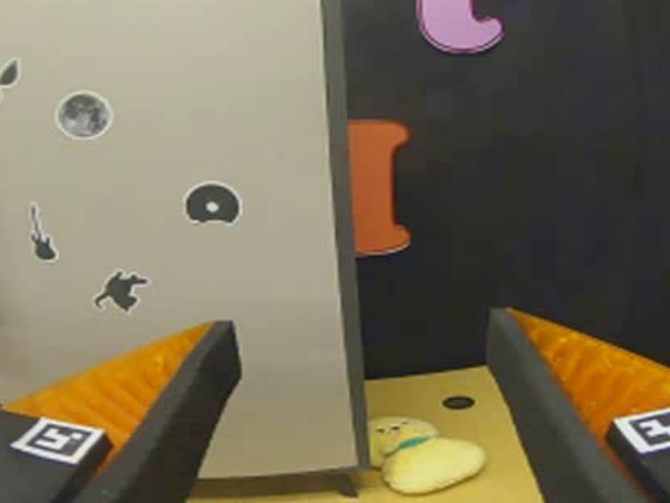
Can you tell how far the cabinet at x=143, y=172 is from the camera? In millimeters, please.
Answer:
about 404 millimeters
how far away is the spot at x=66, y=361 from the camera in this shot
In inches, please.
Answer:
about 17.7 inches
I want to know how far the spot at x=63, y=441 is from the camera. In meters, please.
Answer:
about 0.085 meters
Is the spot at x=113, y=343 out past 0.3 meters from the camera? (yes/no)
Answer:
yes
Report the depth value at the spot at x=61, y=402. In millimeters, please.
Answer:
about 107 millimeters
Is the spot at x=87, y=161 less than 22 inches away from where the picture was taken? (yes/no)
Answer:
yes
